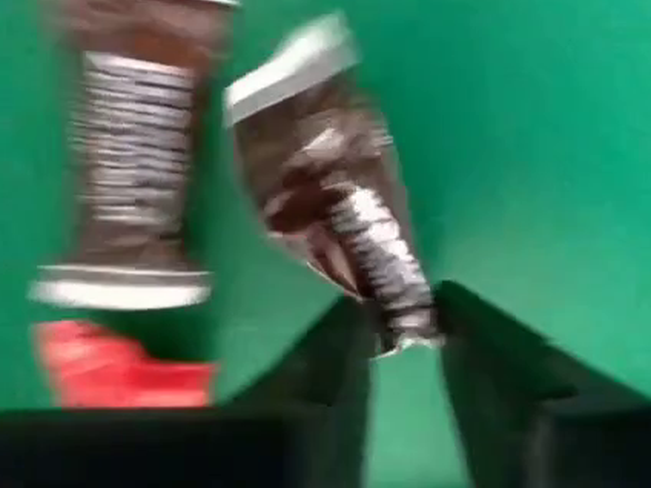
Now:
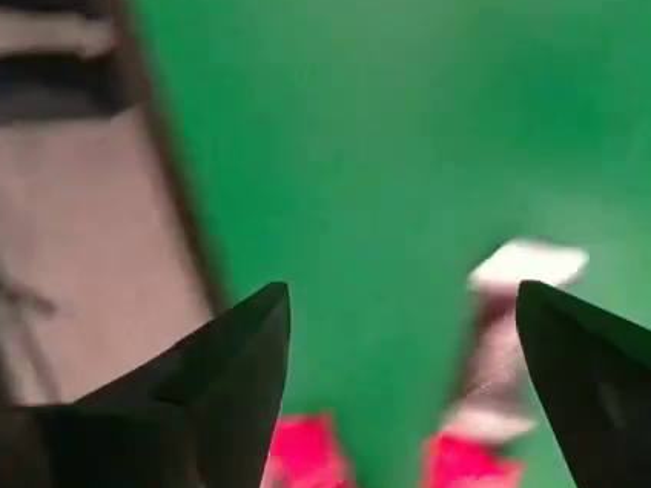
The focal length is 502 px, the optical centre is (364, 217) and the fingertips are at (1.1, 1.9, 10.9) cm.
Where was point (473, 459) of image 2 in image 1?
[125, 352]
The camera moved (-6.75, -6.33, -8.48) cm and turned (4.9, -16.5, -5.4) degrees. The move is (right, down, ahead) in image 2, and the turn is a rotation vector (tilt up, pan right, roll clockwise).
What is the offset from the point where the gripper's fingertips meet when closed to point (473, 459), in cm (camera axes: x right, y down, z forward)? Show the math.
In image 1: (125, 352)
Lens distortion: small
With the camera's turn undone = (125, 352) rotated by (-4.9, 16.5, 5.4) degrees = (269, 370)
Disparity in x = 269 - 473 = -204 px
Pixels from centre = 269 - 364 = -95 px
Depth = (focal length × move right - pixels from centre × move ahead) / disparity = (502 × (-6.75) - (-95) × (-8.48)) / (-204) = (-3388.5 - 805.6) / (-204) = -4194.1 / (-204) = 20.6 cm
Right of the camera = (x - centre x) × depth / focal length = (473 - 364) × 20.6 / 502 = 4.5 cm
Down from the camera = (y - centre y) × depth / focal length = (459 - 217) × 20.6 / 502 = 9.9 cm
Offset = (right, down, depth) - fingertips = (4.5, 9.9, 20.6) - (1.1, 1.9, 10.9) = (3.4, 8.0, 9.7) cm
Would closing now pinch that exact spot? no
